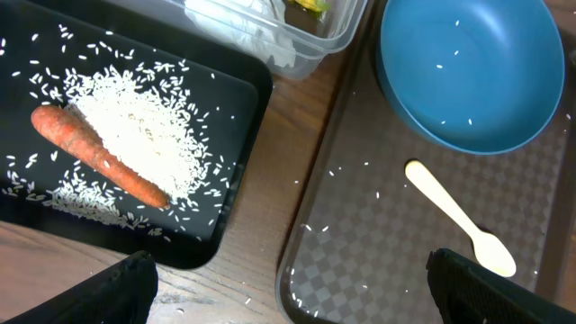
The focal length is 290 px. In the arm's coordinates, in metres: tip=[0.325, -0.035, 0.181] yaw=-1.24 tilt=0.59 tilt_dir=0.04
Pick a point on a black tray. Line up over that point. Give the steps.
Black tray: at (227, 76)
Going straight down, the gripper lands at: (250, 218)
Offset right in the picture ~ -0.027 m
Offset up in the picture ~ 0.136 m
Picture right, in the arm's axes = (cos(yaw), sin(yaw)) = (cos(-1.24), sin(-1.24)) = (0.325, -0.946)
Picture up, in the arm's axes = (-sin(yaw), cos(yaw)) = (0.946, 0.325)
Move = offset right * picture right + offset up * picture up = -0.027 * (0.325, -0.946) + 0.136 * (0.946, 0.325) = (0.120, 0.070) m
New position = tip + move = (0.325, -0.035) + (0.120, 0.070) = (0.445, 0.035) m
Distance to move = sqrt(0.120**2 + 0.070**2) = 0.139 m
Lined up already (within 0.02 m)? 0.139 >= 0.02, so no
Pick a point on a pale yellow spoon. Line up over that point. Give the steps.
Pale yellow spoon: at (495, 257)
Going straight down, the gripper lands at: (250, 218)
Offset right in the picture ~ 0.261 m
Offset up in the picture ~ -0.042 m
Picture right, in the arm's axes = (cos(yaw), sin(yaw)) = (cos(-1.24), sin(-1.24)) = (0.325, -0.946)
Picture up, in the arm's axes = (-sin(yaw), cos(yaw)) = (0.946, 0.325)
Move = offset right * picture right + offset up * picture up = 0.261 * (0.325, -0.946) + (-0.042) * (0.946, 0.325) = (0.045, -0.261) m
New position = tip + move = (0.325, -0.035) + (0.045, -0.261) = (0.370, -0.296) m
Distance to move = sqrt(0.045**2 + (-0.261)**2) = 0.265 m
Lined up already (within 0.02 m)? 0.265 >= 0.02, so no
